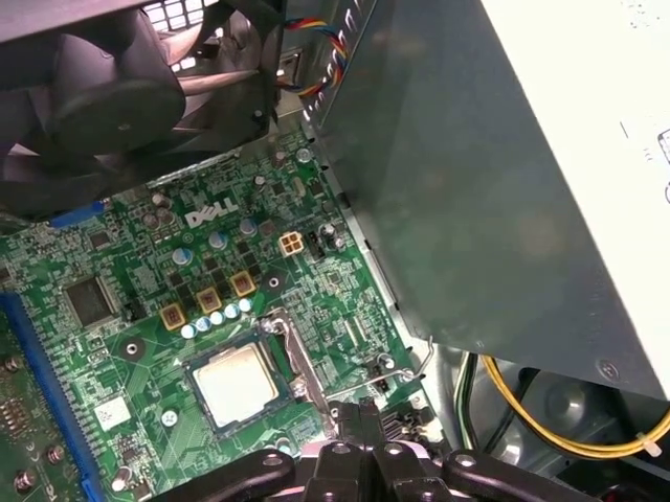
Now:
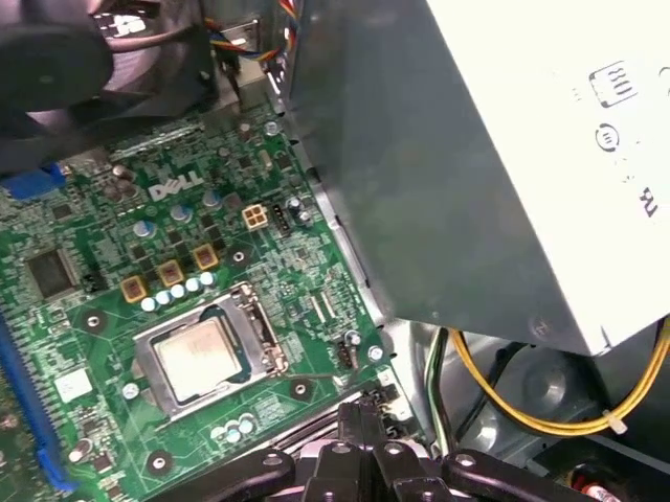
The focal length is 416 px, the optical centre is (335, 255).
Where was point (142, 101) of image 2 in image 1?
[194, 137]
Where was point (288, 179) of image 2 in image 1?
[320, 205]
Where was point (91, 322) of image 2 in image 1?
[130, 350]
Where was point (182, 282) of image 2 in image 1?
[220, 309]
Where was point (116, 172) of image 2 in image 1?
[155, 200]
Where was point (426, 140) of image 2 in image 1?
[493, 188]
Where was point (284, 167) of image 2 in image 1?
[316, 194]
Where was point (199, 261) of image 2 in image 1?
[236, 288]
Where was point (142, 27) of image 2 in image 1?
[193, 64]
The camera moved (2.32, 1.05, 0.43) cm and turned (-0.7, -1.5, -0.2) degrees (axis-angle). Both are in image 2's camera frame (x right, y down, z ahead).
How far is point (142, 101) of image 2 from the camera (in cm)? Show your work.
Match in image 1: (194, 137)
Lens distortion: small
Corrected for the turn = (194, 137) rotated by (0.7, 1.5, 0.2) degrees = (206, 132)
Parallax in x = 206 - 142 = 64 px
Pixels from centre = 206 - 335 = -129 px
Depth = (focal length * move right - pixels from centre * move ahead) / parallax = (416 * 2.32 - (-129) * 0.43) / 64 = (965.12 - (-55.47)) / 64 = 1020.59 / 64 = 15.9 cm
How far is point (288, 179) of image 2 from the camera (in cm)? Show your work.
Match in image 1: (320, 205)
Lens distortion: small
Corrected for the turn = (320, 205) rotated by (0.7, 1.5, 0.2) degrees = (331, 200)
Parallax in x = 331 - 288 = 43 px
Pixels from centre = 331 - 335 = -4 px
Depth = (focal length * move right - pixels from centre * move ahead) / parallax = (416 * 2.32 - (-4) * 0.43) / 43 = (965.12 - (-1.72)) / 43 = 966.84 / 43 = 22.5 cm
